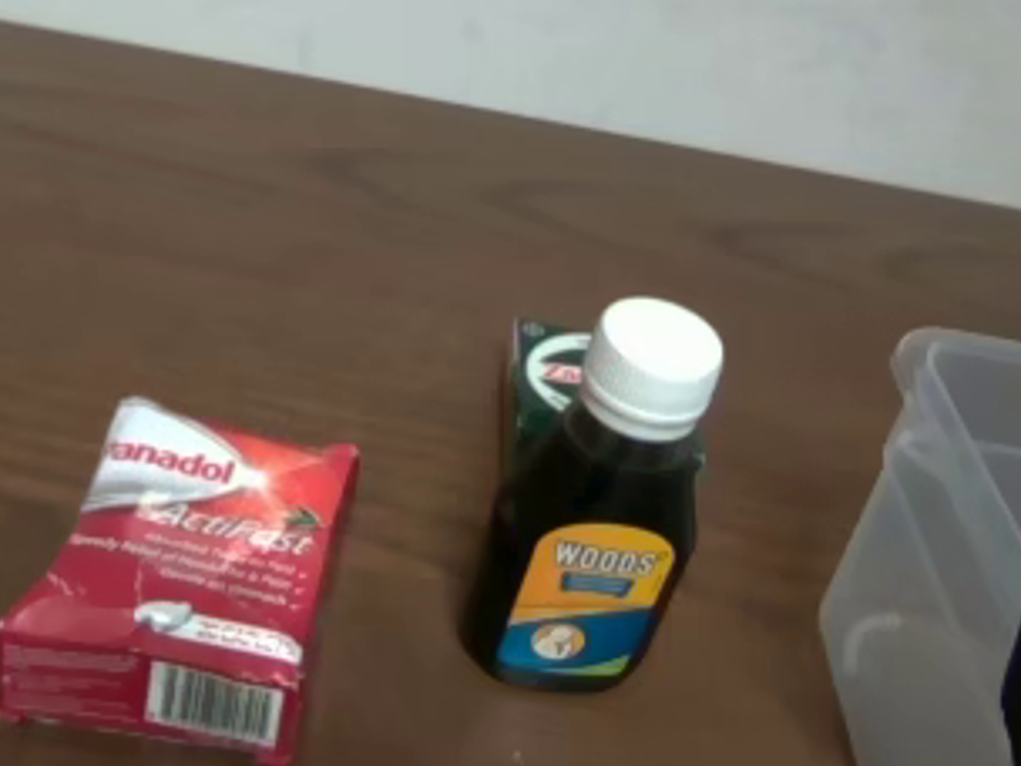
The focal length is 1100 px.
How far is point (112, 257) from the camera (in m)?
0.426
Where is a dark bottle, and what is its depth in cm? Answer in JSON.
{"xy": [586, 556], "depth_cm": 26.6}
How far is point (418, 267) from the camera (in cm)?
46.5
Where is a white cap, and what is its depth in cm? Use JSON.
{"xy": [653, 357], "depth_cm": 24.5}
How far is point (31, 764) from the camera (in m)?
0.251
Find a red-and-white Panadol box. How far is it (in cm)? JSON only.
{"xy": [156, 636], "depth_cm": 24.6}
